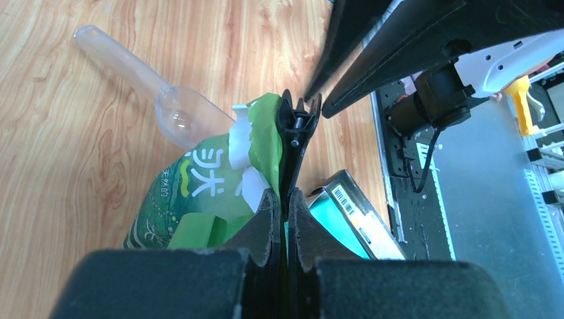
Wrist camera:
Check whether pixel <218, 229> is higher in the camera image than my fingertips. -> no
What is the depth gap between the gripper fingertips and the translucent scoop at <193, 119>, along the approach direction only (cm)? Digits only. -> 16.3
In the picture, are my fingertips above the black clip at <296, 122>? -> no
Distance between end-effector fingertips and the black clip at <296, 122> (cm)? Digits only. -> 4.1
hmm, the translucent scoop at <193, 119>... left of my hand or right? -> left
